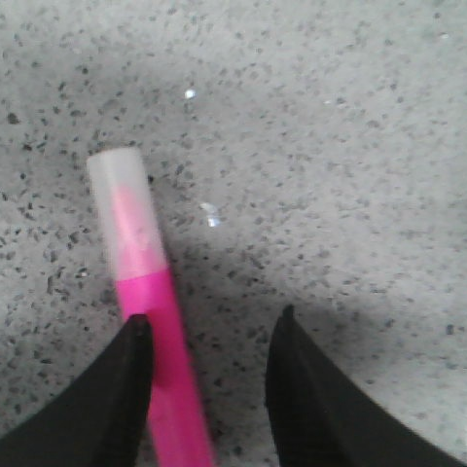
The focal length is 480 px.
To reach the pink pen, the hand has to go left.
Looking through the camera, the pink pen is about 5.1 inches away.
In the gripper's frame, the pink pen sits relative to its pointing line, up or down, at 0.6 inches up.
